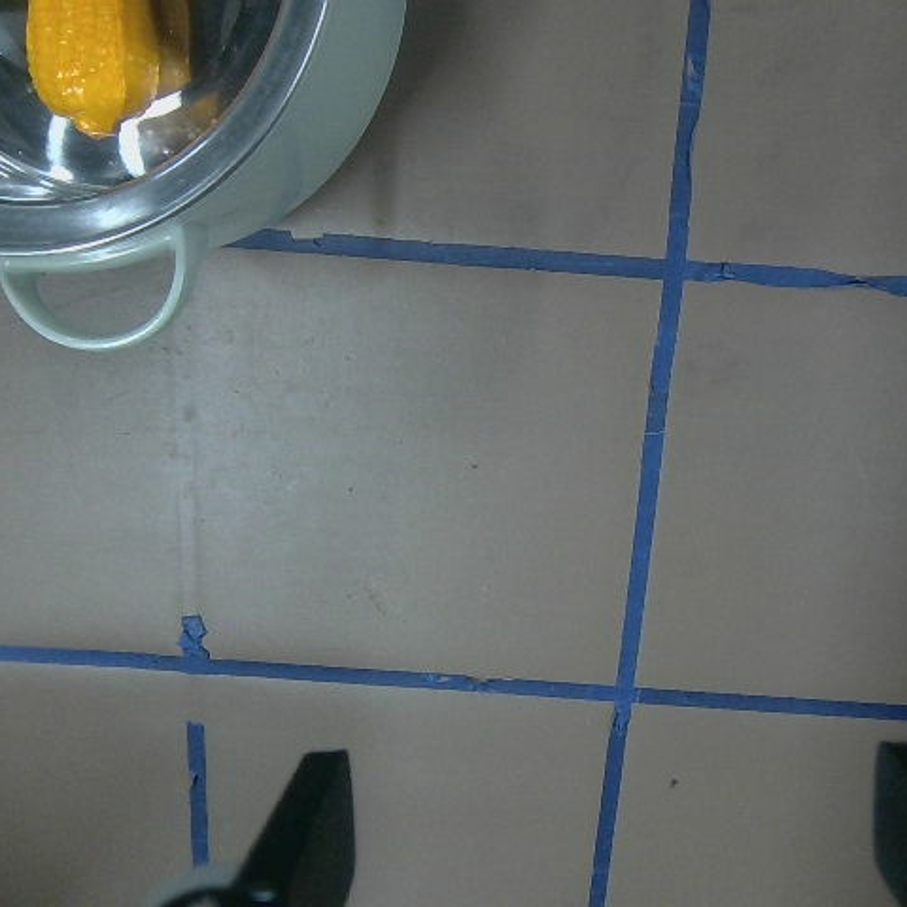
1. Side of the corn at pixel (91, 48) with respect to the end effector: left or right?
Left.
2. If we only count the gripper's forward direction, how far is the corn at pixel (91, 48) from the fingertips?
About 7.4 in.
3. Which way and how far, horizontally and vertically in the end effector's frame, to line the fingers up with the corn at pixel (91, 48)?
7.2 in left, 7.7 in up.
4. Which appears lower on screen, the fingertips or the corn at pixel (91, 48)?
The fingertips.
